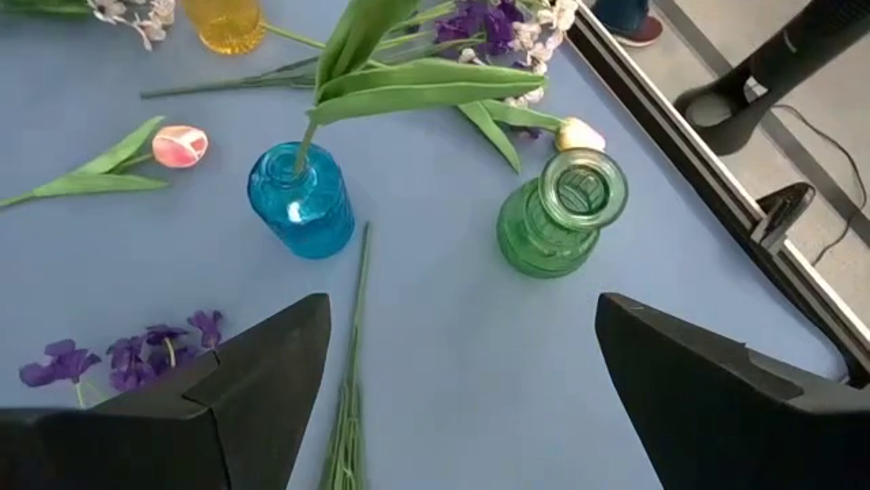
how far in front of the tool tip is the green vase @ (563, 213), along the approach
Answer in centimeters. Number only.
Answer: 14.3
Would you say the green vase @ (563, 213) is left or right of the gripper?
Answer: right
